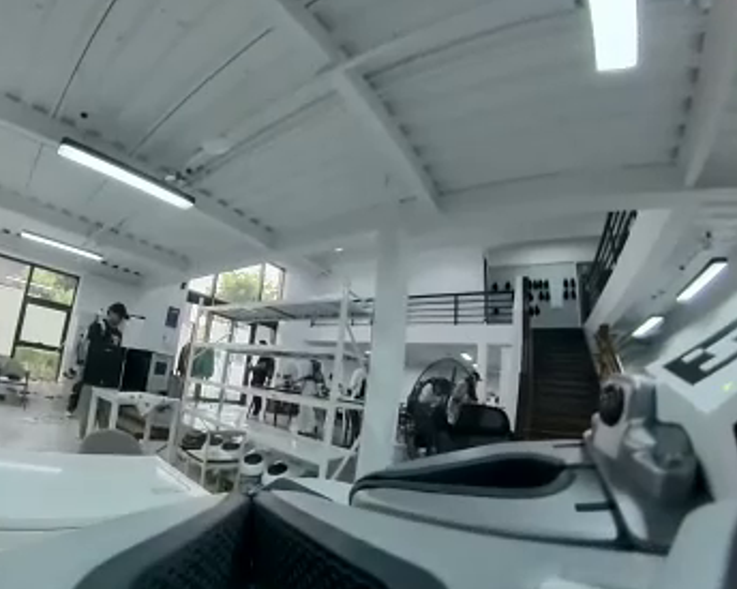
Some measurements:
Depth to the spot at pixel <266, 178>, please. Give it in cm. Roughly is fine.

It's 277 centimetres away.

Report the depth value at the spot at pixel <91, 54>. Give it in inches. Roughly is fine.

About 50 inches from the camera.

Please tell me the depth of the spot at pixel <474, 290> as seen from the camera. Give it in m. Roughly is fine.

About 8.75 metres from the camera.

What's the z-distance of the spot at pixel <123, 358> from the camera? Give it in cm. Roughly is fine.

Around 249 centimetres.

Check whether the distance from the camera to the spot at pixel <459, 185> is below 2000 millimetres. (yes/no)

no

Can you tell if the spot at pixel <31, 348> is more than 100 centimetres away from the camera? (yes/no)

yes

